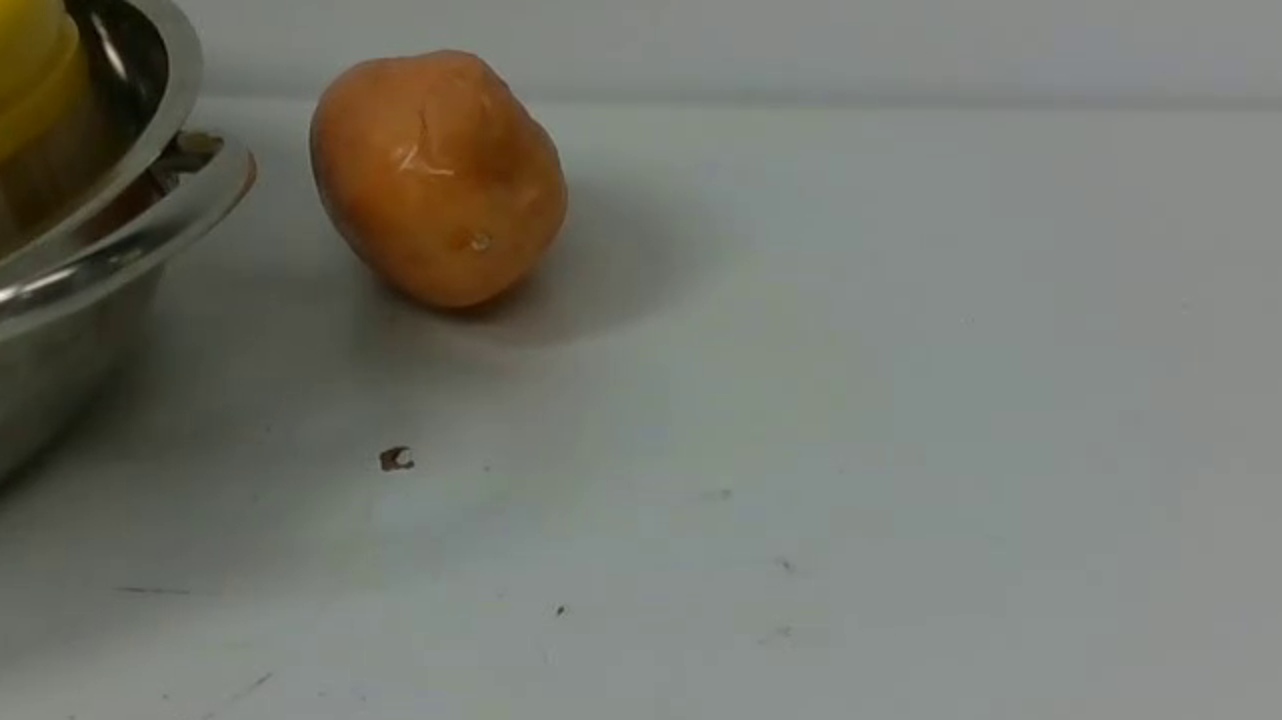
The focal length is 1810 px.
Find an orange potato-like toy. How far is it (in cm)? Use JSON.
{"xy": [443, 191], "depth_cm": 44.5}
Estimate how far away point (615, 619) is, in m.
0.378
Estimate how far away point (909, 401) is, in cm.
43.8
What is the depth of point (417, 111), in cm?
44.9
